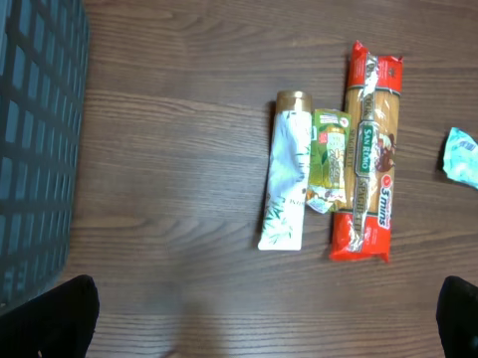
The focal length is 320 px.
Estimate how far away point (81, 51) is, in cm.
34.9
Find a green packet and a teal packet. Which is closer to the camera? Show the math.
Green packet: pixel (326, 198), depth ≈ 42.7 cm
Teal packet: pixel (470, 159), depth ≈ 50.4 cm
Compare the depths: 42.7 < 50.4
Closer: green packet
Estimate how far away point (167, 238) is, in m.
0.422
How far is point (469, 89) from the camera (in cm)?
54.2
